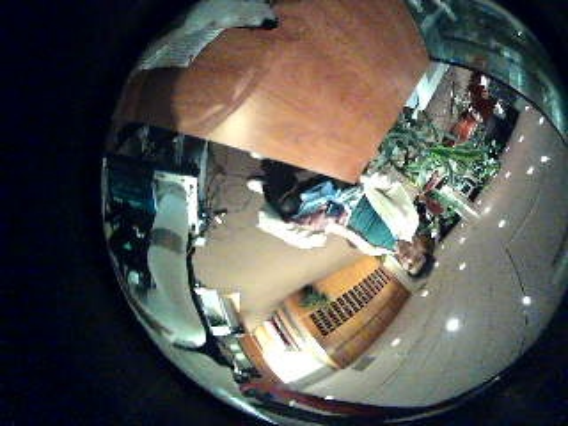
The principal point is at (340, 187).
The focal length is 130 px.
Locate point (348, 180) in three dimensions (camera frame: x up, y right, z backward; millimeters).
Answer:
(26, 29, -471)

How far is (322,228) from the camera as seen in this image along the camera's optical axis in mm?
642

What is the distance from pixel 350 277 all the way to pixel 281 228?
4.742m

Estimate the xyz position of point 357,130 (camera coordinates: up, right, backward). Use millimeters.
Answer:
(163, 49, -362)

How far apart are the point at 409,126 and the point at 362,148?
508 mm

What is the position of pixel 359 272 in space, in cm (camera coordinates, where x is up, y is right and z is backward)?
(-319.9, 70.5, -446.8)

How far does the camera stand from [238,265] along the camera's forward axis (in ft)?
4.404

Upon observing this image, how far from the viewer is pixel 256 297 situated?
2.150 m

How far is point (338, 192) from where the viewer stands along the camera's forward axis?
2.337 ft

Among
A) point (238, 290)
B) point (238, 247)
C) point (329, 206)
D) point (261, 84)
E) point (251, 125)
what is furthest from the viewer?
point (238, 290)

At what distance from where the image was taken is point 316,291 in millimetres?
3377

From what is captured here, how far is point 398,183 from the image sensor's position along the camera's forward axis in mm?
883

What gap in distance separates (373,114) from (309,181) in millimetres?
484

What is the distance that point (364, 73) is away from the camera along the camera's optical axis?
262mm

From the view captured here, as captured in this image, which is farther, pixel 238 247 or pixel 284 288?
pixel 284 288

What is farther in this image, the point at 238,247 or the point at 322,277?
the point at 322,277

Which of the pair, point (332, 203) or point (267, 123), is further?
point (332, 203)

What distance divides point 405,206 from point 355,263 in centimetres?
486.6

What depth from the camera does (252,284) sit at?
1.793 meters

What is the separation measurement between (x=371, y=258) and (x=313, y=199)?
583.1 cm

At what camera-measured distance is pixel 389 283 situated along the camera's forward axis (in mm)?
4486

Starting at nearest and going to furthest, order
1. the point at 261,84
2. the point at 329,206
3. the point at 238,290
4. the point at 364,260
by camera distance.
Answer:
1. the point at 261,84
2. the point at 329,206
3. the point at 238,290
4. the point at 364,260

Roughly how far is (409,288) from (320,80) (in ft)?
21.992
